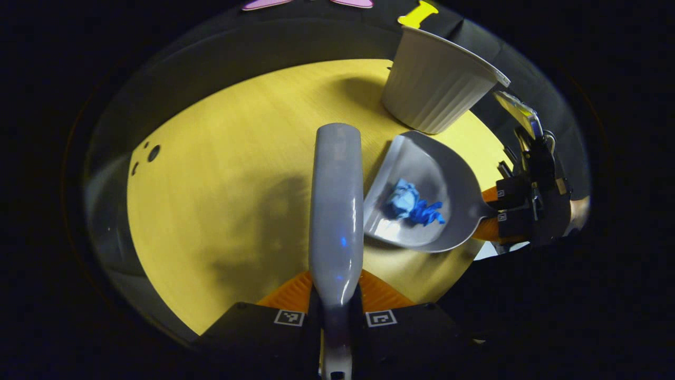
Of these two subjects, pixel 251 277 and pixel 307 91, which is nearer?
pixel 251 277

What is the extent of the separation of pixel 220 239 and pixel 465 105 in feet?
1.48

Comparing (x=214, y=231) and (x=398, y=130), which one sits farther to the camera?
(x=398, y=130)

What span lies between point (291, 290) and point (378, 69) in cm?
62.6

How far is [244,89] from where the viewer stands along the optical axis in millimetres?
294

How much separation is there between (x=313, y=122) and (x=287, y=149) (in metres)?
0.08

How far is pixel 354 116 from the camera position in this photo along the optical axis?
0.29m

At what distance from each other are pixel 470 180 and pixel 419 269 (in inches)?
7.47

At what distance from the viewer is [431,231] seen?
0.739ft

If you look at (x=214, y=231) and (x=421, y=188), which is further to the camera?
(x=421, y=188)

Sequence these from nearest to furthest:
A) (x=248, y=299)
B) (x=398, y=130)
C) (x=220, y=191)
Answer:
(x=248, y=299) < (x=220, y=191) < (x=398, y=130)

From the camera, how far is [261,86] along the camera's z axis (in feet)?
0.99

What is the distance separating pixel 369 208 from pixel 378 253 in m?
0.07

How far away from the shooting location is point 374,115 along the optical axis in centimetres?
29.4

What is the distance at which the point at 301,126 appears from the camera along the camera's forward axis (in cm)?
26.5

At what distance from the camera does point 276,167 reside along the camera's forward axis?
0.765 feet

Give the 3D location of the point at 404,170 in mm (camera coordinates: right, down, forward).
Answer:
(109, -42, 255)

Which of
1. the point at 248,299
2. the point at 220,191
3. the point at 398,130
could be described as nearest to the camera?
the point at 248,299

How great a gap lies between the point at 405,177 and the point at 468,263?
0.22 m

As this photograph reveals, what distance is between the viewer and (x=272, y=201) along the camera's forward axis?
215 millimetres

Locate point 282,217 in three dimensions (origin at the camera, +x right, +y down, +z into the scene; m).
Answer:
(-0.071, 0.036, 0.210)

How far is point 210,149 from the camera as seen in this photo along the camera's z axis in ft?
0.75

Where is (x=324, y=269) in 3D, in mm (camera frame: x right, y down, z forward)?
(-8, 55, 98)
